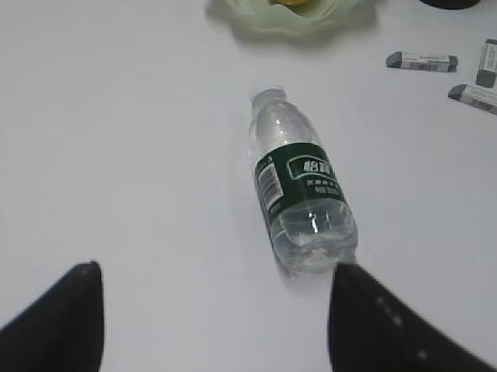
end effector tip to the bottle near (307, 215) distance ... 25.2 centimeters
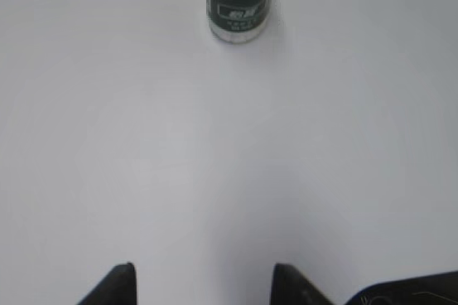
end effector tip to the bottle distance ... 29.6 centimeters
